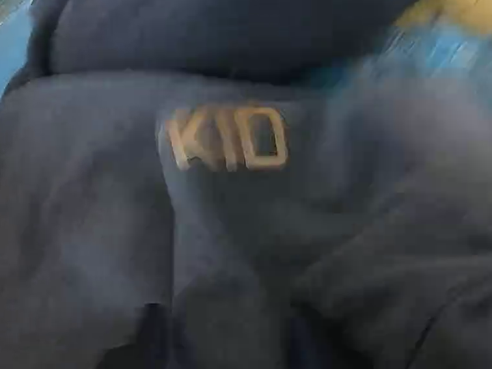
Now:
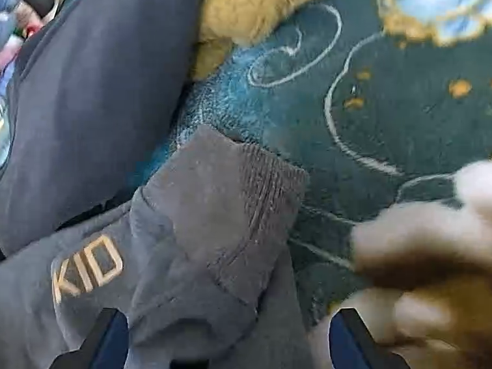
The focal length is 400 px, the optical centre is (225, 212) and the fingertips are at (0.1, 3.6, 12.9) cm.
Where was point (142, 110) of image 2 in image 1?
[348, 18]
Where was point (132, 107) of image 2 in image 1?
[338, 9]
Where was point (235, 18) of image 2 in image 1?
[473, 3]
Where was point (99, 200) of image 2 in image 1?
[232, 66]
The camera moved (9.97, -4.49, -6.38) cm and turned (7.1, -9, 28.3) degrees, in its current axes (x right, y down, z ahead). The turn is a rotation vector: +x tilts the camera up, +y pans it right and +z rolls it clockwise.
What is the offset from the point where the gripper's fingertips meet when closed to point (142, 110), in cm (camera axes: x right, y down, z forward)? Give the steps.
Match in image 1: (348, 18)
Lens distortion: large, but it mostly cancels out here
Corrected for the turn = (348, 18) rotated by (-7.1, 9, -28.3) degrees = (313, 19)
Disparity in x = 313 - 142 = 171 px
Pixels from centre = 313 - 225 = 88 px
Depth = (focal length × move right - pixels from centre × move ahead) / disparity = (400 × 9.97 - 88 × (-6.38)) / 171 = (3988 - (-561.44)) / 171 = 4549.44 / 171 = 26.6 cm
Right of the camera ≈ -5.7 cm
Down from the camera ≈ -7.0 cm
From the fingertips = (right, down, depth) - fingertips = (-5.7, -7.0, 26.6) - (0.1, 3.6, 12.9) = (-5.8, -10.6, 13.7) cm
Is that point where the fingertips would close? no
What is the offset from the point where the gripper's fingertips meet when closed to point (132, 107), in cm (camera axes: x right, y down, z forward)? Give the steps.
Match in image 1: (338, 9)
Lens distortion: large, but it mostly cancels out here
Corrected for the turn = (338, 9) rotated by (-7.1, 9, -28.3) degrees = (299, 18)
Disparity in x = 299 - 132 = 167 px
Pixels from centre = 299 - 225 = 74 px
Depth = (focal length × move right - pixels from centre × move ahead) / disparity = (400 × 9.97 - 74 × (-6.38)) / 167 = (3988 - (-472.12)) / 167 = 4460.12 / 167 = 26.7 cm
Right of the camera ≈ -6.5 cm
Down from the camera ≈ -7.3 cm
From the fingertips = (right, down, depth) - fingertips = (-6.5, -7.3, 26.7) - (0.1, 3.6, 12.9) = (-6.6, -10.9, 13.8) cm
Is that point where the fingertips would close? no
